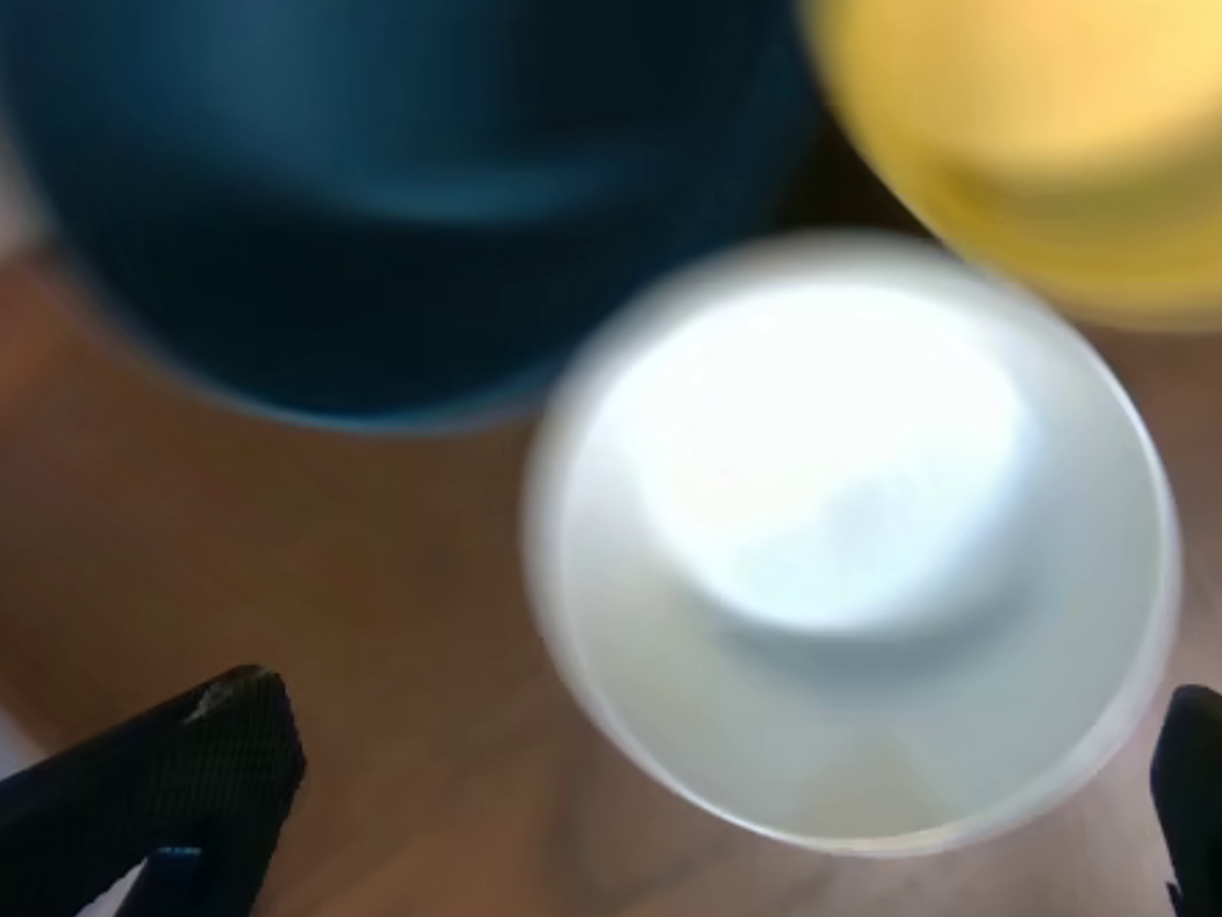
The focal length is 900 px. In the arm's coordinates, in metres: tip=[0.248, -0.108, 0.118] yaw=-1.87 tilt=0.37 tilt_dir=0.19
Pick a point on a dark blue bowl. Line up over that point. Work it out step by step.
Dark blue bowl: pixel (383, 137)
Spot straight below the gripper: (808, 510)
Gap right in the picture ~ -0.110 m
Gap up in the picture ~ 0.093 m
Picture right, in the arm's axes = (cos(yaw), sin(yaw)) = (cos(-1.87), sin(-1.87)) = (-0.295, -0.956)
Picture up, in the arm's axes = (-sin(yaw), cos(yaw)) = (0.956, -0.295)
Move = gap right * picture right + gap up * picture up = -0.110 * (-0.295, -0.956) + 0.093 * (0.956, -0.295) = (0.121, 0.078) m
Goal = tip + move = (0.248, -0.108) + (0.121, 0.078) = (0.369, -0.030) m
Length of the move = sqrt(0.121**2 + 0.078**2) = 0.144 m
Lined up already (within 0.02 m)? 0.144 >= 0.02, so no
